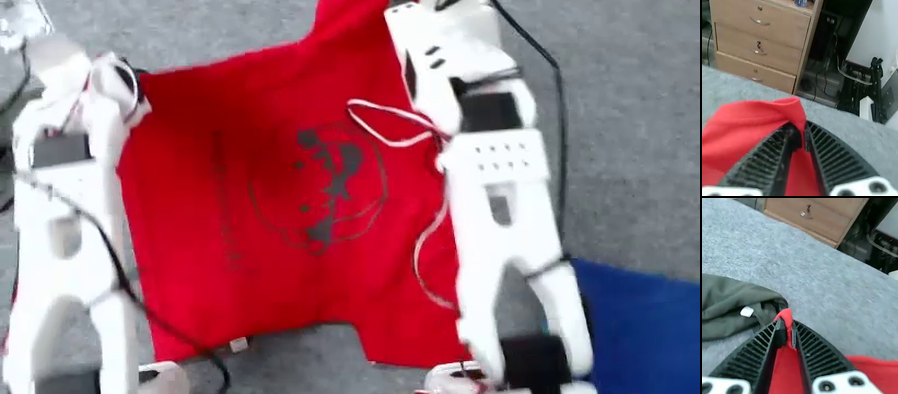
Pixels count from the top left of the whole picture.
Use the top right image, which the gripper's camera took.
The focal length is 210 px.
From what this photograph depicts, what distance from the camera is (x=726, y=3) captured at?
101.2 centimetres

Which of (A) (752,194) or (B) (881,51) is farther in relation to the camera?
(B) (881,51)

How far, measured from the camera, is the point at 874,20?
1.232 m

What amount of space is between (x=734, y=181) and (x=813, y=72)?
4.815ft

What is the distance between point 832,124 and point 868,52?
1.137m

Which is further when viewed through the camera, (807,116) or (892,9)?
(892,9)

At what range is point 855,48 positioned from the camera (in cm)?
138.7

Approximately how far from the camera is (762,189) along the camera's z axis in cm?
8.1

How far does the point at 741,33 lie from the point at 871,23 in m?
0.774

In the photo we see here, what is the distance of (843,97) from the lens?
51.00 inches

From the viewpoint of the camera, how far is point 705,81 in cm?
41.6

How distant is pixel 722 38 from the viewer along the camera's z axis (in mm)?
1160

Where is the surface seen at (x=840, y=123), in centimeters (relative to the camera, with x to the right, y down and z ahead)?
(7.7, 4.9, 39.2)

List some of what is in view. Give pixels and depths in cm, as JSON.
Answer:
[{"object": "wooden dresser", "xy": [760, 33], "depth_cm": 108.7}]

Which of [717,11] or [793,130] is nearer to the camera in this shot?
[793,130]

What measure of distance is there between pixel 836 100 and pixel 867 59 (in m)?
0.370

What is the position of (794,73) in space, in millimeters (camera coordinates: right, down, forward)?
(-33, -145, 1210)

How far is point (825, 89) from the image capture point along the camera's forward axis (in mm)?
1434
